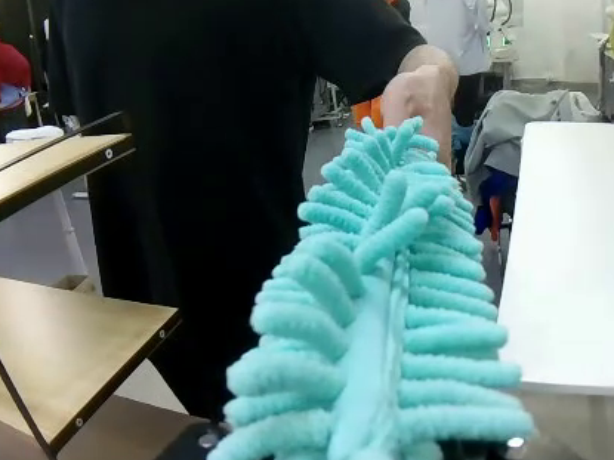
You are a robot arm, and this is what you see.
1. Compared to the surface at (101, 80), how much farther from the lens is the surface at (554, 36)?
Behind the surface at (101, 80), at a greater camera distance, sits the surface at (554, 36), by 4.34m.
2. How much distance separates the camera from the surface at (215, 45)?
From where the picture was taken, the surface at (215, 45) is about 0.56m away.
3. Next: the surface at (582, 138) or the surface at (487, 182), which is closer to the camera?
Between the surface at (487, 182) and the surface at (582, 138), the nearer to the camera turns out to be the surface at (582, 138).
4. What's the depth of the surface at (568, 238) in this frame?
Judging by eye, the surface at (568, 238) is 0.85m from the camera.
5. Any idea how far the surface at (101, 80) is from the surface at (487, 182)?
Taking depth into account, the surface at (101, 80) and the surface at (487, 182) are 1.97m apart.
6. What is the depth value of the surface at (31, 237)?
The scene depth at the surface at (31, 237) is 3.49m.
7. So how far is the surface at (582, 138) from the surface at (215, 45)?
Going straight from the surface at (582, 138) to the surface at (215, 45) covers 1.14m.
